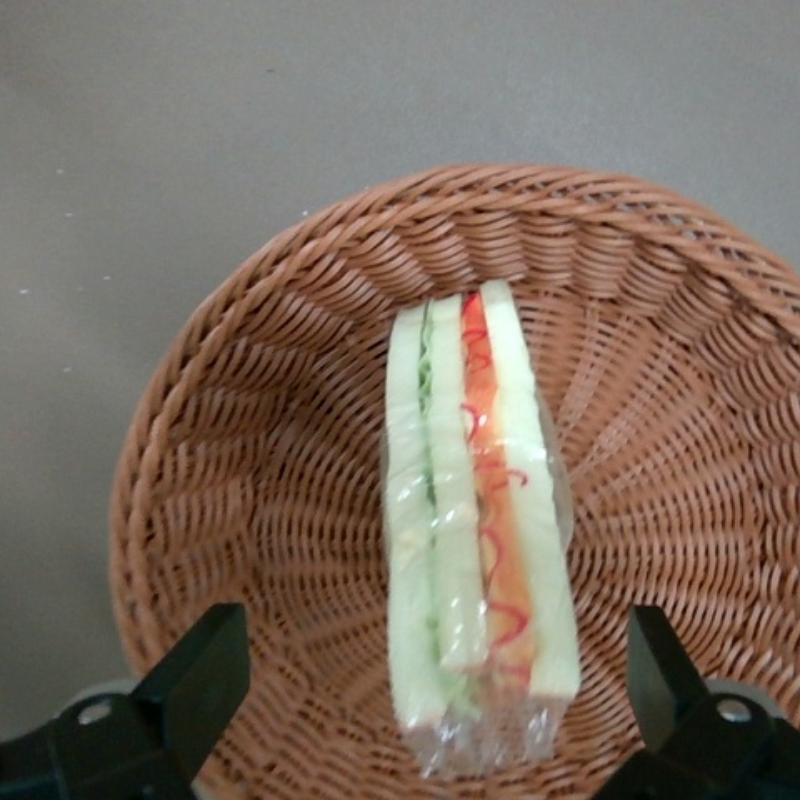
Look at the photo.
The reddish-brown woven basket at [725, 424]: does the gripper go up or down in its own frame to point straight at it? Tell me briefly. It's up in the gripper's frame.
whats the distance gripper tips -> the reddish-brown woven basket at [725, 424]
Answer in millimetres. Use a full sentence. The straight-line distance between the gripper tips and the reddish-brown woven basket at [725, 424] is 159 millimetres.
